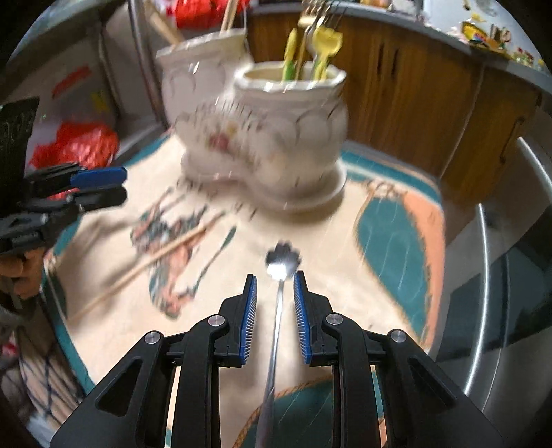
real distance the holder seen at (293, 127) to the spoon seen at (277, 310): 12.3 centimeters
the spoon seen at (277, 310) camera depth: 14.3 centimeters
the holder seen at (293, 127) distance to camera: 12.2 centimeters
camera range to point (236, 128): 14.2 centimeters
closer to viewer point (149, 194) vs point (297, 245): point (297, 245)
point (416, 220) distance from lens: 18.0 centimeters
